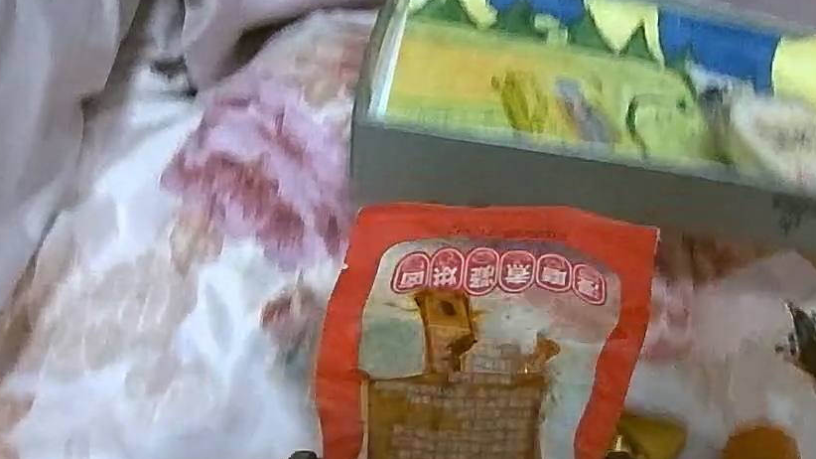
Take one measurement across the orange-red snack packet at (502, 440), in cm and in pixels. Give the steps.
Actual span: about 5.5 cm
Edges: (320, 419), (606, 453)
Span in pixels = sqrt((606 - 320)^2 + (453 - 419)^2) = 288 px
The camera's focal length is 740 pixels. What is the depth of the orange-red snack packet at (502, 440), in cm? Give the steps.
Depth = focal length * actual span / span in pixels = 740 * 5.5 / 288 = 14.1 cm
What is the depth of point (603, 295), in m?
0.158
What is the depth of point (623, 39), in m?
0.464
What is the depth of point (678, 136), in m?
0.362
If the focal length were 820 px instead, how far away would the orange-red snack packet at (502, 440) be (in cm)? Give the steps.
Depth = focal length * actual span / span in pixels = 820 * 5.5 / 288 = 15.7 cm
